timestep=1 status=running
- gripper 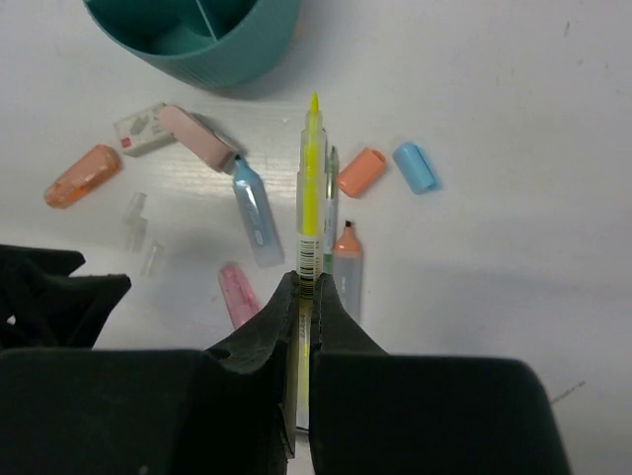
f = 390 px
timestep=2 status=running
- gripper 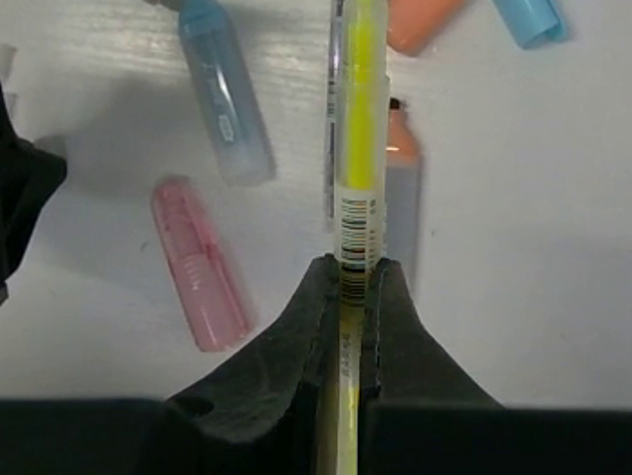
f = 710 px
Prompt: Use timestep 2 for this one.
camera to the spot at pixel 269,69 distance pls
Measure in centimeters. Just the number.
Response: 33.6

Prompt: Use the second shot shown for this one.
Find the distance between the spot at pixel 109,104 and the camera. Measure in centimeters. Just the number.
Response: 35.9

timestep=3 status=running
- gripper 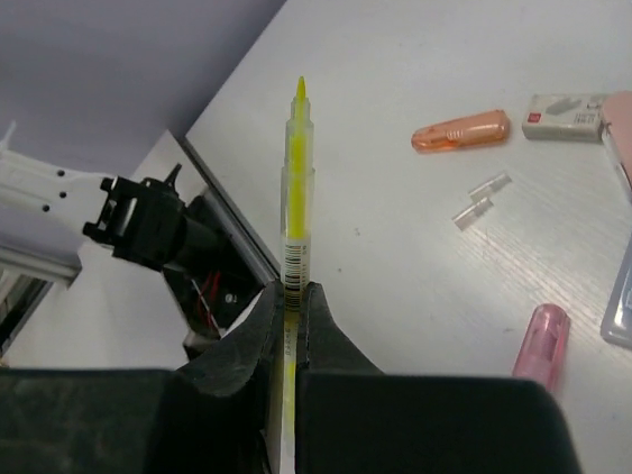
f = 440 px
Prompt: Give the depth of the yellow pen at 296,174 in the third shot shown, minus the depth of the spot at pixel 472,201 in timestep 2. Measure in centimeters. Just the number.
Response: -19.6

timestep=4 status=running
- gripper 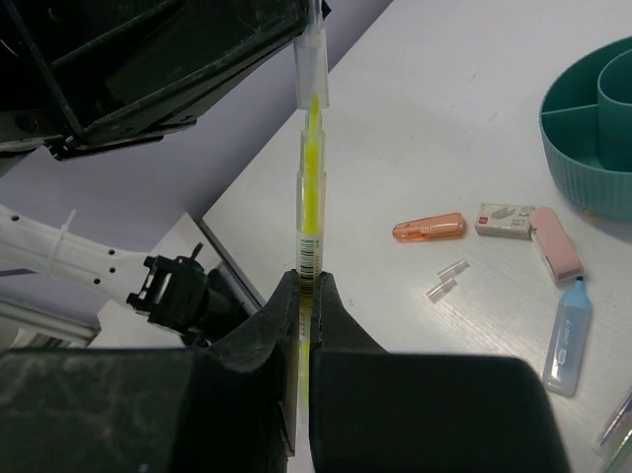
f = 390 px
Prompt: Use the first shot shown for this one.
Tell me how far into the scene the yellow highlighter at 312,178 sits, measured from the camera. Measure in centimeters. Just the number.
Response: 12.6

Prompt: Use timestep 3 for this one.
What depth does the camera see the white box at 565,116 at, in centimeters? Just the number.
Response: 32.6

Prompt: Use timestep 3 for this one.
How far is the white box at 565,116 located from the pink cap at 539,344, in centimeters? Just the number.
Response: 16.9

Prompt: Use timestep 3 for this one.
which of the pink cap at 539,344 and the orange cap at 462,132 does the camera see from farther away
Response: orange cap

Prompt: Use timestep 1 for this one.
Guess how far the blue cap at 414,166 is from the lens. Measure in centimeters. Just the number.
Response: 31.1

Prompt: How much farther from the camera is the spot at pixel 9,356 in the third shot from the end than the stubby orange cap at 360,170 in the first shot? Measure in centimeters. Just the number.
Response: 7.4

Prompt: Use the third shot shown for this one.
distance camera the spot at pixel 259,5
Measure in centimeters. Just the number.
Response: 68.4

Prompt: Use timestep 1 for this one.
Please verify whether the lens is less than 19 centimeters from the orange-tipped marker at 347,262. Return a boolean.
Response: False

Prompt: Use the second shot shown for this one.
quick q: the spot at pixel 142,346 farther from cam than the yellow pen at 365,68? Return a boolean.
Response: True

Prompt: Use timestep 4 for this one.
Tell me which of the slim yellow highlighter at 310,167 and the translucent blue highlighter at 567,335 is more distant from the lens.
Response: translucent blue highlighter

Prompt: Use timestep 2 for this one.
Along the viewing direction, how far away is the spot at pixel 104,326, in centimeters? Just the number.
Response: 37.9

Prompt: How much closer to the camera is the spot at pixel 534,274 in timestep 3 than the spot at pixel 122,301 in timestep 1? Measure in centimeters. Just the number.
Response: 6.4

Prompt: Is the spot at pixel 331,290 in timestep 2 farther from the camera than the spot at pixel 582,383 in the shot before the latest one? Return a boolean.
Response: False

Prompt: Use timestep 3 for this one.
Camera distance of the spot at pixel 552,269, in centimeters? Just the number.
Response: 30.9

